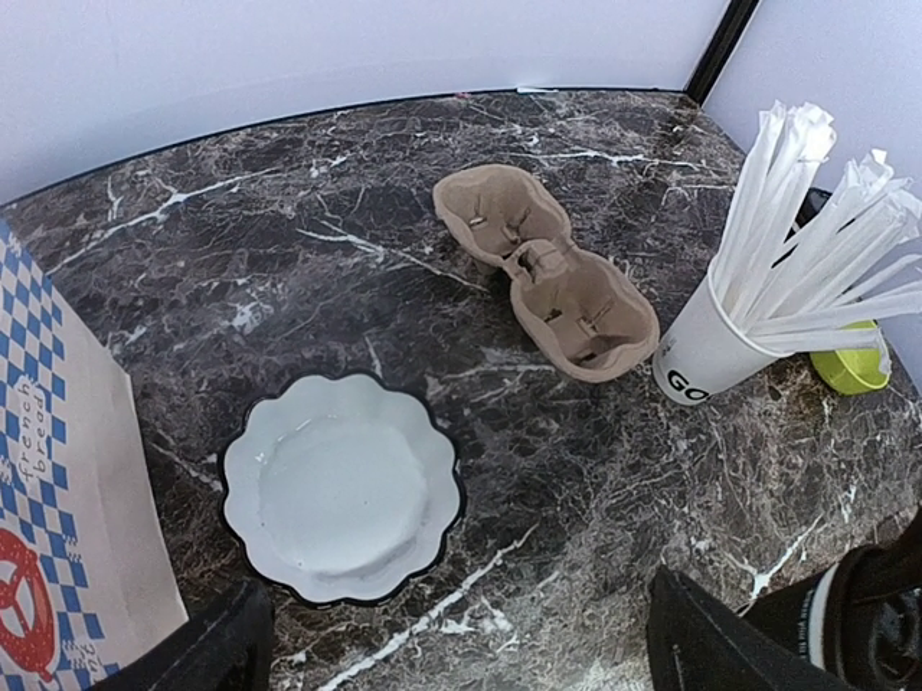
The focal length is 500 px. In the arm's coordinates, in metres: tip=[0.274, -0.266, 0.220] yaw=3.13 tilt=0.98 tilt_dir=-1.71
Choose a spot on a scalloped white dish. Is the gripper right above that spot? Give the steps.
Scalloped white dish: pixel (343, 500)
Where the gripper would land: (398, 615)
Offset right in the picture ≈ -0.036 m
Offset up in the picture ≈ 0.070 m
Picture right, in the arm's axes = (cos(yaw), sin(yaw)) = (cos(3.13), sin(3.13)) = (-1.000, 0.012)
Picture up, in the arm's axes = (-sin(yaw), cos(yaw)) = (-0.012, -1.000)
Move = offset right × picture right + offset up × picture up = -0.036 × (-1.000, 0.012) + 0.070 × (-0.012, -1.000) = (0.035, -0.070) m
Target = tip + move = (0.274, -0.266) + (0.035, -0.070) = (0.309, -0.336) m
Length of the move = √(0.035² + (-0.070)²) = 0.078 m
Lined up (within 0.02 m)? 0.078 ≥ 0.02, so no
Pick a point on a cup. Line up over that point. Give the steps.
Cup: pixel (706, 356)
Where the gripper would land: (398, 615)
Offset right in the picture ≈ 0.204 m
Offset up in the picture ≈ 0.155 m
Picture right, in the arm's axes = (cos(yaw), sin(yaw)) = (cos(3.13), sin(3.13)) = (-1.000, 0.012)
Picture up, in the arm's axes = (-sin(yaw), cos(yaw)) = (-0.012, -1.000)
Move = offset right × picture right + offset up × picture up = 0.204 × (-1.000, 0.012) + 0.155 × (-0.012, -1.000) = (-0.206, -0.153) m
Target = tip + move = (0.274, -0.266) + (-0.206, -0.153) = (0.068, -0.419) m
Length of the move = √((-0.206)² + (-0.153)²) = 0.257 m
Lined up to begin with (within 0.02 m)? 0.257 ≥ 0.02, so no
